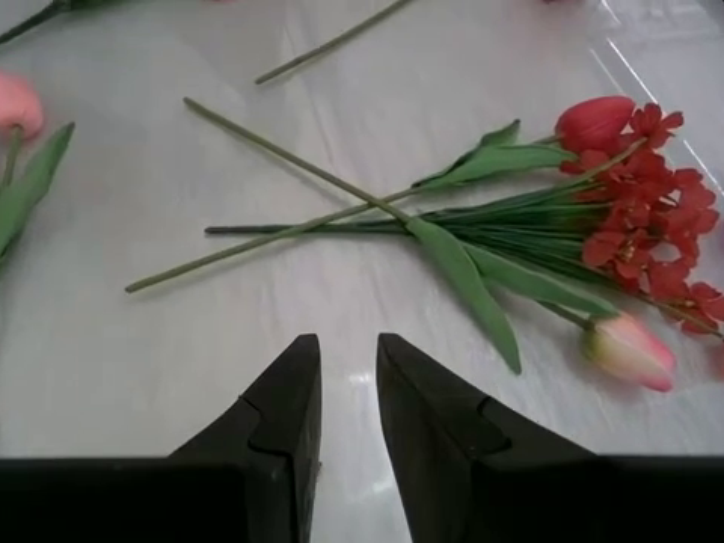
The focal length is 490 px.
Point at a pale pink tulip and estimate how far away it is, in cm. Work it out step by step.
Pixel: (629, 350)
Edge pixels: (594, 322), (668, 388)
Apparent size = sqrt((668 - 594)^2 + (388 - 322)^2) = 99 px
Physical size: about 4.6 cm
Depth = focal length * physical size / apparent size = 490 * 4.6 / 99 = 22.8 cm
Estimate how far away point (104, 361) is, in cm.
25.7
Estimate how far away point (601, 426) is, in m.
0.251
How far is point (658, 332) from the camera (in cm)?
27.5
